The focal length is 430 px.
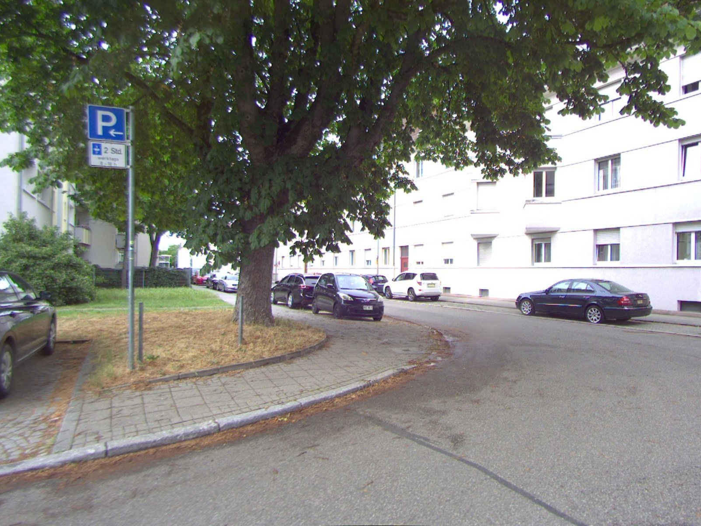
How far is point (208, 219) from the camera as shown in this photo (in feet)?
27.7

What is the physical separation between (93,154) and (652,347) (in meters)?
10.2

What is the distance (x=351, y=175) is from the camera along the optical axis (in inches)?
308

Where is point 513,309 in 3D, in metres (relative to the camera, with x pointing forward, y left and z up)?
(17.11, -6.64, -1.81)

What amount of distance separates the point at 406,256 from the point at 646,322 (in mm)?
19365

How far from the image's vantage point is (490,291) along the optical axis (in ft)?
78.1

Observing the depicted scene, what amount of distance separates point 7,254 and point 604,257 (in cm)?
2258

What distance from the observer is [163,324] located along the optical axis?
8.90m

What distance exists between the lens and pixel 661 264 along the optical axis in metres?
15.7

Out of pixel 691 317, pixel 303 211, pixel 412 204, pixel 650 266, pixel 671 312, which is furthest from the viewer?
pixel 412 204

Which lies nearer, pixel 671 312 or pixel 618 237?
pixel 671 312

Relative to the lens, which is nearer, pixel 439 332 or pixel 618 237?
pixel 439 332

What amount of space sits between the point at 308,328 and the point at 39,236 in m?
13.0

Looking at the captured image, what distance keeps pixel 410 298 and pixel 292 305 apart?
867 cm

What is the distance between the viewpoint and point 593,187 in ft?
60.5

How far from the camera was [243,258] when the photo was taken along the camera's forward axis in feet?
26.3

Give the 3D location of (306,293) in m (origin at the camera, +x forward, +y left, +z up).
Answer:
(17.50, 1.73, -1.18)

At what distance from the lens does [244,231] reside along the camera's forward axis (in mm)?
8455

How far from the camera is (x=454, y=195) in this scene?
26763 mm

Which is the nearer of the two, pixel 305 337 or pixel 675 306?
pixel 305 337

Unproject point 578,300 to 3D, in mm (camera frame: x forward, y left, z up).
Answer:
(14431, -7911, -1255)

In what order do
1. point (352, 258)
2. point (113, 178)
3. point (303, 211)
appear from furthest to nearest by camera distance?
point (352, 258), point (113, 178), point (303, 211)

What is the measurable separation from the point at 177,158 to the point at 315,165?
5827 mm
